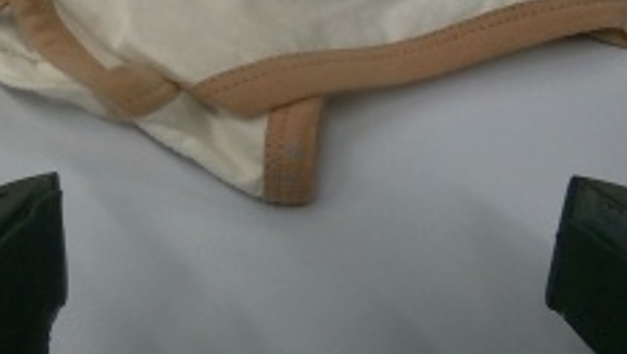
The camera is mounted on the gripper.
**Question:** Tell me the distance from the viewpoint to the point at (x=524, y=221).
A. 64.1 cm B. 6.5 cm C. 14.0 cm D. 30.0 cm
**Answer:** C

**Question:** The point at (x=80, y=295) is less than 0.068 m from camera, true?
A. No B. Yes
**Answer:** A

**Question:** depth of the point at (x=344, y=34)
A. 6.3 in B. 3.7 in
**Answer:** A

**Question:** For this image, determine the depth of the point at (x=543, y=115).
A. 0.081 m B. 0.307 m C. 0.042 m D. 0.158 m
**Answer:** D

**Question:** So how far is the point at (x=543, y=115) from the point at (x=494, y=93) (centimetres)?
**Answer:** 1.3 cm.

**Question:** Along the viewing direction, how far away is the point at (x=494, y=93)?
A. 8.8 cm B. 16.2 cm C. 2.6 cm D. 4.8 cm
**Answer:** B

